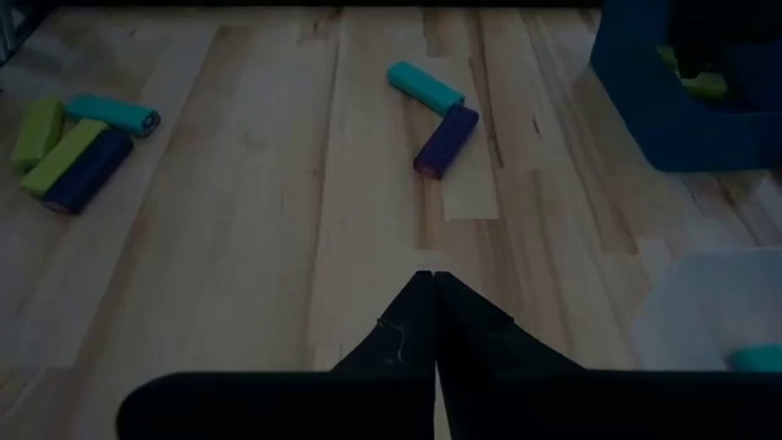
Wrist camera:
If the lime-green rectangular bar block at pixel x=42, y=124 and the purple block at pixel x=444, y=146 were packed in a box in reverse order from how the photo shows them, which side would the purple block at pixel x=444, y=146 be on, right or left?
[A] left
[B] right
A
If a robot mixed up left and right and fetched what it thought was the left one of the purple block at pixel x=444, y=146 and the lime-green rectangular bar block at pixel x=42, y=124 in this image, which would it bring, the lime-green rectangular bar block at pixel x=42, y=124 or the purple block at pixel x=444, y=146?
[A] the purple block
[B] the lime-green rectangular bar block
A
